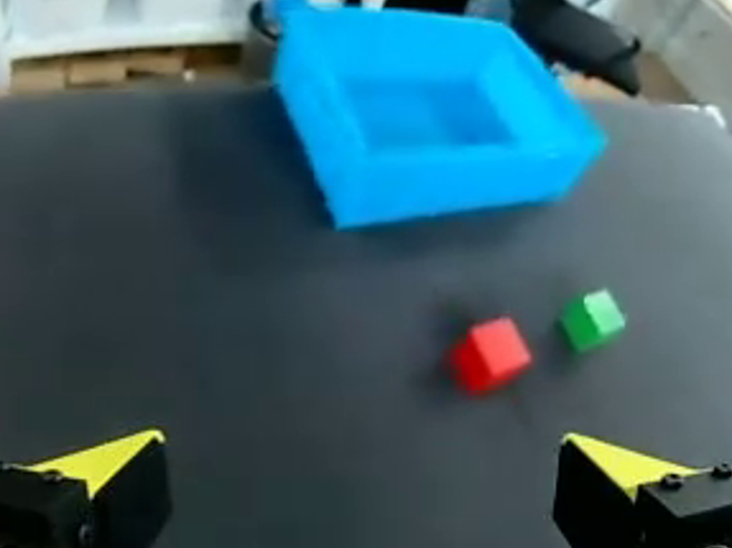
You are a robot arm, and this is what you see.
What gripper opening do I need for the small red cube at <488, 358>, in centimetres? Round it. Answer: 4
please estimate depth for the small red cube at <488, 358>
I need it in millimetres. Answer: 296
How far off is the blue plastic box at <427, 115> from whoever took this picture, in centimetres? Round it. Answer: 46
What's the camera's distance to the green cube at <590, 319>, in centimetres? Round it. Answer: 34
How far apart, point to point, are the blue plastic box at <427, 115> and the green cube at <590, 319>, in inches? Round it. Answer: 9
